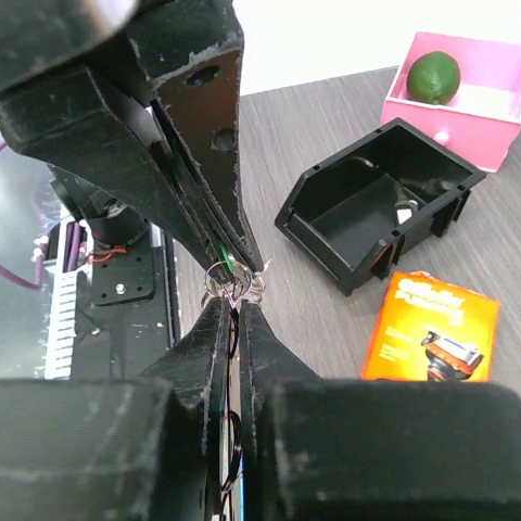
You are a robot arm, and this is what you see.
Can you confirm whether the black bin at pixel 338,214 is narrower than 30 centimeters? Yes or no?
yes
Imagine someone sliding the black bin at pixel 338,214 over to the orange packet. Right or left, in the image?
right
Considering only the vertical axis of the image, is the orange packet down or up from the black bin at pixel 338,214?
down
